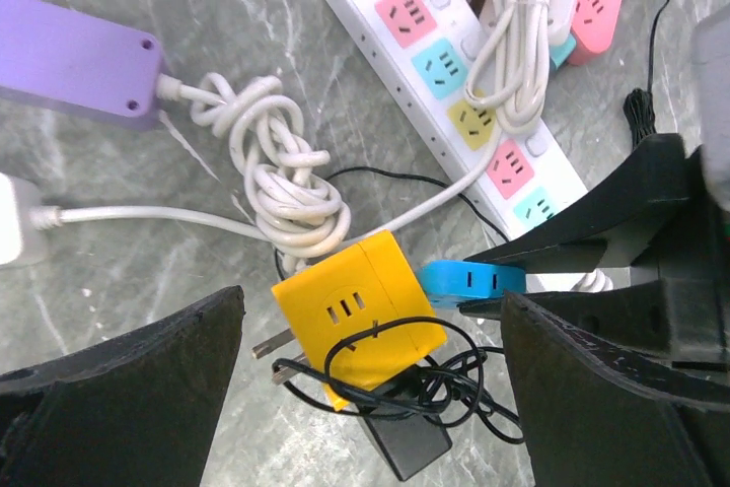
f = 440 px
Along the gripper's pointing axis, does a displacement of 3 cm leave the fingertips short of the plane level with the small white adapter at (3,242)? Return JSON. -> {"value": true}
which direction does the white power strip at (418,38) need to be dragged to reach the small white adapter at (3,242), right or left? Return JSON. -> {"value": "left"}
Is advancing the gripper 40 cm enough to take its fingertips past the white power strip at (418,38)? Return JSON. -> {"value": true}
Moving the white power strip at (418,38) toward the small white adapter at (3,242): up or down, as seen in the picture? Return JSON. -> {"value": "down"}
